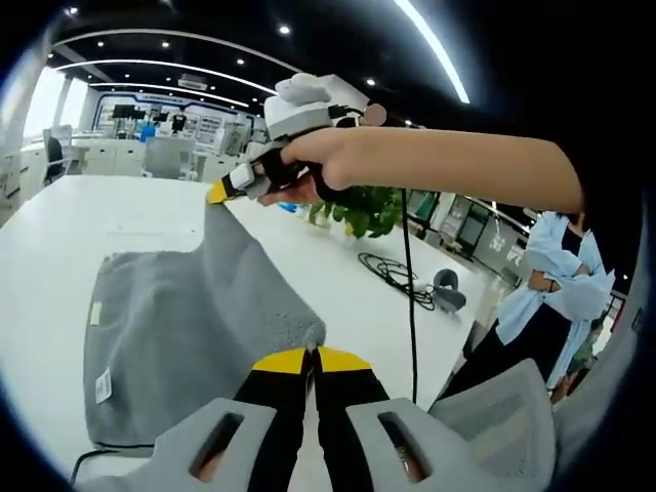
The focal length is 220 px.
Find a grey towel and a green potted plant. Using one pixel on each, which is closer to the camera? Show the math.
Grey towel: pixel (186, 323), depth ≈ 24.2 cm
Green potted plant: pixel (372, 210), depth ≈ 71.3 cm
Depths: 24.2 < 71.3
Answer: grey towel
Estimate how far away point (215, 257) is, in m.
0.24
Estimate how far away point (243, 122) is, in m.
5.14
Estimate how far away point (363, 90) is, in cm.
319.1
